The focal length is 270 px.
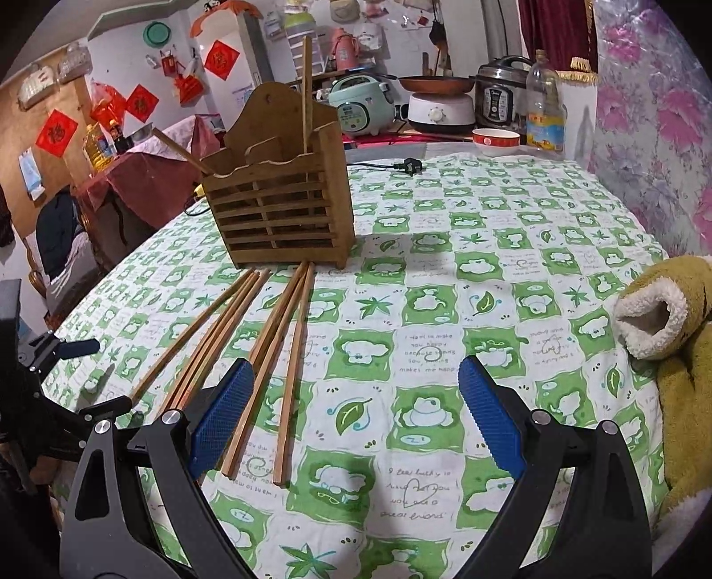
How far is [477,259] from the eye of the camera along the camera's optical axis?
0.245 m

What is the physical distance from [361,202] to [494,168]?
0.933 feet

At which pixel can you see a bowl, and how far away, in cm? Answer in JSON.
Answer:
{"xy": [496, 140], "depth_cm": 49.3}

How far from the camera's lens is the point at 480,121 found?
694mm

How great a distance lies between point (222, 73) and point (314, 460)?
9.240 feet

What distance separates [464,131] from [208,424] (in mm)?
907

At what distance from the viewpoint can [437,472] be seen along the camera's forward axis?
0.117m

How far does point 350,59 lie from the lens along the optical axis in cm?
150.9

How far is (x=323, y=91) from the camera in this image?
1663mm

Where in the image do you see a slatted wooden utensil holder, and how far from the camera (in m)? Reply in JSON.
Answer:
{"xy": [281, 214], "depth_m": 0.257}

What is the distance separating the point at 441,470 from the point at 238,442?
123 millimetres

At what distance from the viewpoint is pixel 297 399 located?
0.553ft

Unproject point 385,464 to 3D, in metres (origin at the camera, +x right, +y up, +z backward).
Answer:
(0.016, -0.098, -0.126)

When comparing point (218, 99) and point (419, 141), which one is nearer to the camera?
point (419, 141)

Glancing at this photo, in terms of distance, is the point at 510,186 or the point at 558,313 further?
the point at 510,186

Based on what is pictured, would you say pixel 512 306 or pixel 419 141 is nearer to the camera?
pixel 512 306

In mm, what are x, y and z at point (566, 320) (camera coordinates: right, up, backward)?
(167, -28, -170)

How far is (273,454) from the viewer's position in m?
0.138

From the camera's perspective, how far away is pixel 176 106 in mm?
1948
